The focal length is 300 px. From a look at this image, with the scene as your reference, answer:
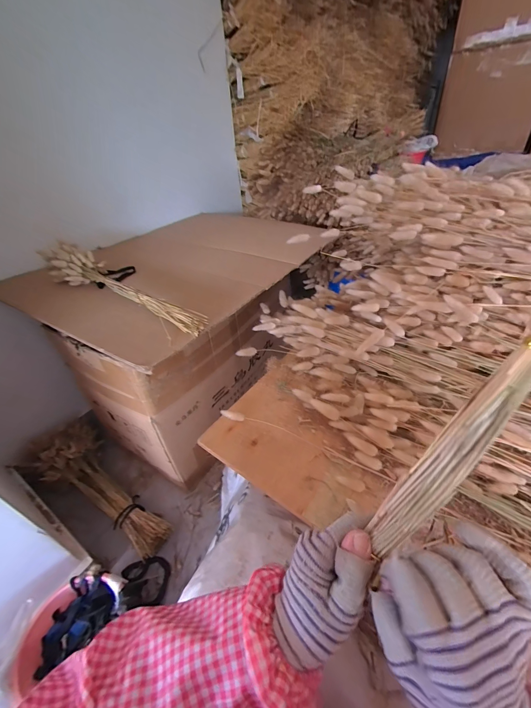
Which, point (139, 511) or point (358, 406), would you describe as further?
point (139, 511)

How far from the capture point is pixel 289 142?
1.297 metres

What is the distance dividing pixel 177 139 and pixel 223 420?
1249mm

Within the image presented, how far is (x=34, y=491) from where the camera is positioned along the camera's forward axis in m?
1.035

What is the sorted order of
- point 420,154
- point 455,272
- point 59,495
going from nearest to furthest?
1. point 455,272
2. point 59,495
3. point 420,154

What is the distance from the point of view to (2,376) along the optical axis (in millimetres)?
780

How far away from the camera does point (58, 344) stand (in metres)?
0.850

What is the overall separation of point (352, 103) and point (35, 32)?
149.3 centimetres

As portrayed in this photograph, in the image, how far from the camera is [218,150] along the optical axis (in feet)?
4.828

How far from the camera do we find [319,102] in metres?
1.397

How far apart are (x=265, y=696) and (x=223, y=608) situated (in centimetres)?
7.4

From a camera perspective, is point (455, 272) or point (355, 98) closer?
point (455, 272)

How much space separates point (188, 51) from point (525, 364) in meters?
1.574

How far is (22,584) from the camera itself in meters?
0.691

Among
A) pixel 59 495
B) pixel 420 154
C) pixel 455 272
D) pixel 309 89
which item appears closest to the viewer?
pixel 455 272

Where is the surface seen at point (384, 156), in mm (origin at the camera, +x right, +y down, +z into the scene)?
(654, -1085, 1678)

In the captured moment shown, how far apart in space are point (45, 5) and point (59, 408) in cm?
109.0

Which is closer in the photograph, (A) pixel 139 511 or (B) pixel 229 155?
(A) pixel 139 511

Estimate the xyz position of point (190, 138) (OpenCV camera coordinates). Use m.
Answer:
(-0.322, -0.926, 1.312)

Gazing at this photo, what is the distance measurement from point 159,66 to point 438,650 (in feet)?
5.082

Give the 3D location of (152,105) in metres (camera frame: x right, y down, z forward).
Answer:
(-0.400, -0.882, 1.082)

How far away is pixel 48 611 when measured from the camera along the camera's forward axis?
679mm

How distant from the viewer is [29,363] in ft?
2.762
